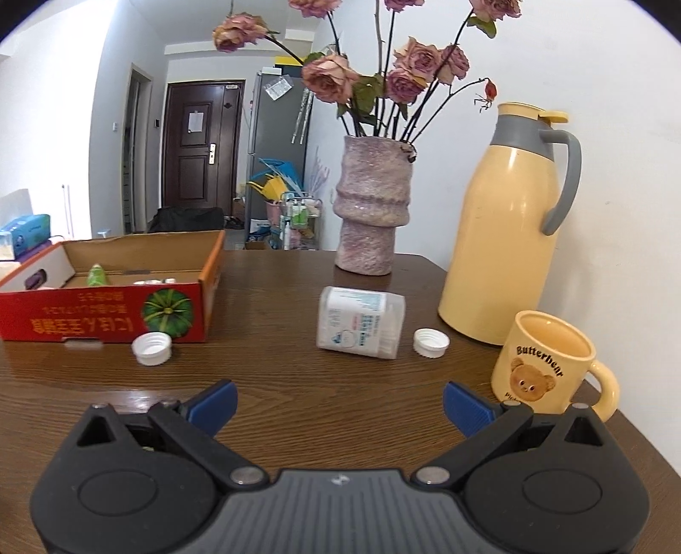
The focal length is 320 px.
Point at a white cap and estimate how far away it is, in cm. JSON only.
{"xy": [431, 342], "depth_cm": 34.5}
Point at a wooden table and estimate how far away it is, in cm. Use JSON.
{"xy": [297, 383], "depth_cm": 28.4}
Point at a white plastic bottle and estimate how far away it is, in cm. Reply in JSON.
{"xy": [361, 321], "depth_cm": 31.0}
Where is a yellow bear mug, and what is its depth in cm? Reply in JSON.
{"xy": [543, 362], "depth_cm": 23.6}
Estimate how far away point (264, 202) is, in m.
2.84
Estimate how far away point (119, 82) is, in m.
1.92
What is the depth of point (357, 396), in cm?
27.7
